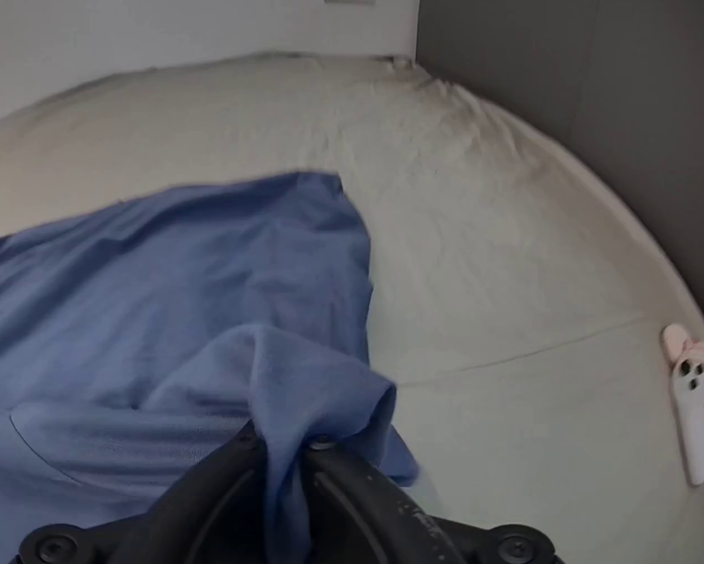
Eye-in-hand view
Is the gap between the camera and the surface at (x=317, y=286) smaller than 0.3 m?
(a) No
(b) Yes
b
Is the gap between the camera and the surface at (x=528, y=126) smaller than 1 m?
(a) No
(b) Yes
b
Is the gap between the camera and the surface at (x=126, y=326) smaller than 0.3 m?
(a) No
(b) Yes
b
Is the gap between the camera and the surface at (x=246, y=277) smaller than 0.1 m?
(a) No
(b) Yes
a
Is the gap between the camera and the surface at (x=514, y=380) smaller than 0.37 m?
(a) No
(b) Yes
b
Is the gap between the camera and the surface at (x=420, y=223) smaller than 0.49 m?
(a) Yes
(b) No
a
